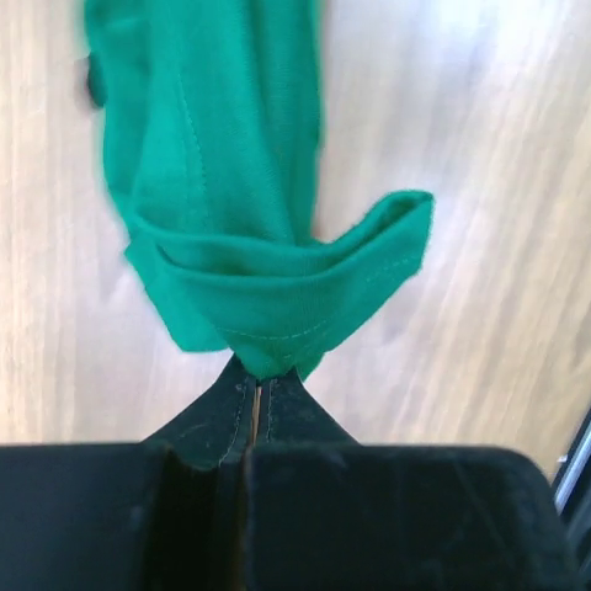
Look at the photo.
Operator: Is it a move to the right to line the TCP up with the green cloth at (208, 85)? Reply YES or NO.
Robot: NO.
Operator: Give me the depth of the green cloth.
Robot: Its depth is about 18.1 centimetres.
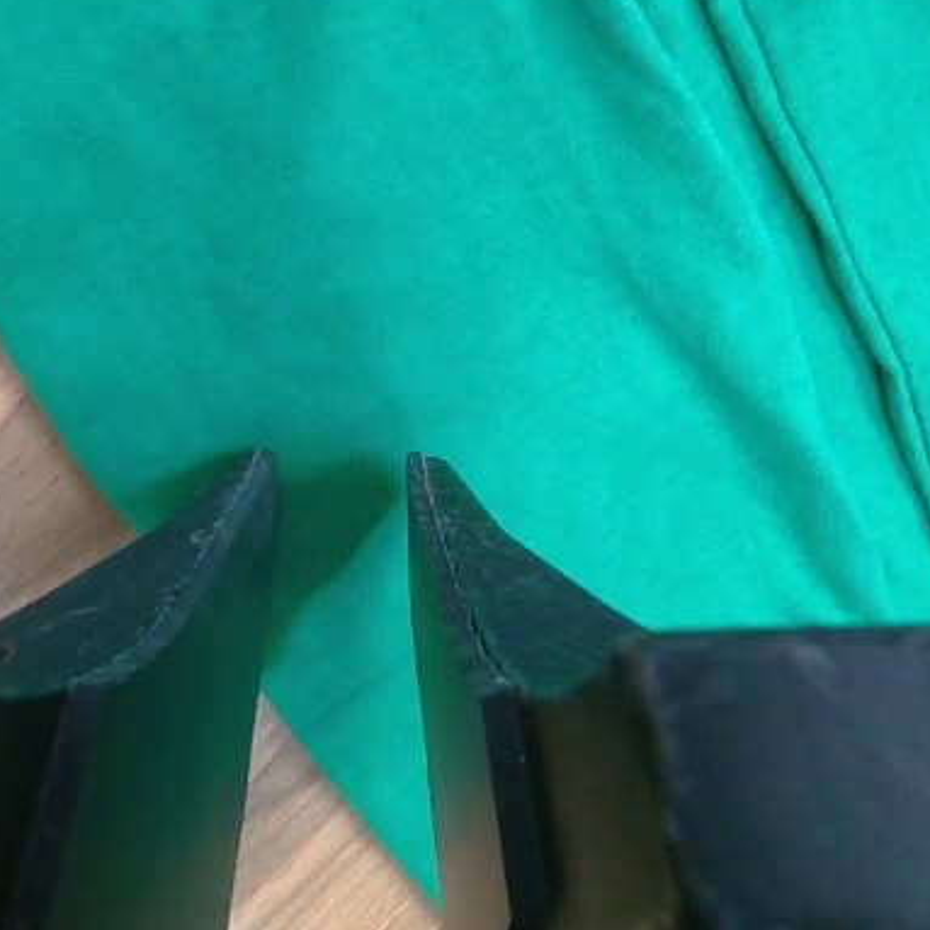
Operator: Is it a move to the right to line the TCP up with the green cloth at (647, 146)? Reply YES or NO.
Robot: YES.
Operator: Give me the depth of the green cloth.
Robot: Its depth is about 16.6 centimetres.
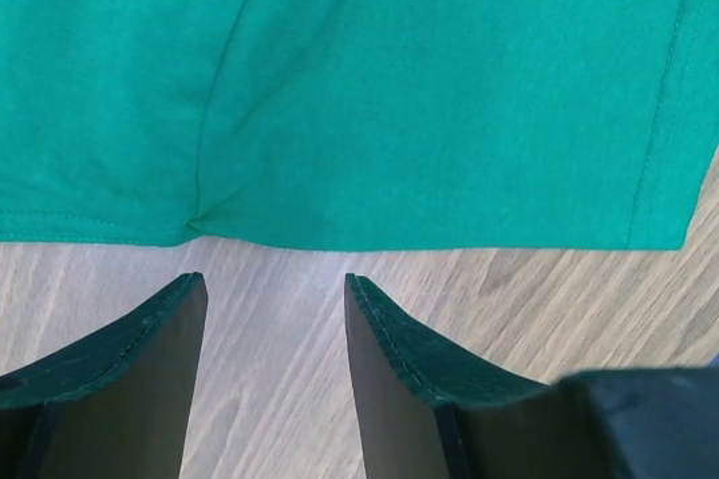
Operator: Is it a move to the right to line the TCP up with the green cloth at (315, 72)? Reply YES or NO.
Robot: YES.
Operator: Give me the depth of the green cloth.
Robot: Its depth is about 16.6 centimetres.
